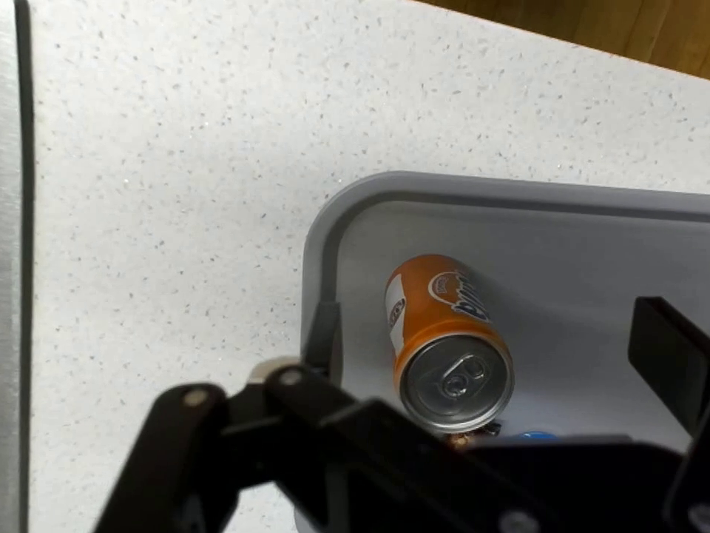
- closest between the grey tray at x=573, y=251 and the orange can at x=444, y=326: the orange can
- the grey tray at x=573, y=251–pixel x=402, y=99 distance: 14.4 cm
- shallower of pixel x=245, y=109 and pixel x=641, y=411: pixel x=245, y=109
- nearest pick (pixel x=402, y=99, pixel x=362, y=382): pixel x=402, y=99
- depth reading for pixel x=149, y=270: 34.2 cm
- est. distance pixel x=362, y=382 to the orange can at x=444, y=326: 14.0 cm
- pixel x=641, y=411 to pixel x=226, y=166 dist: 33.0 cm
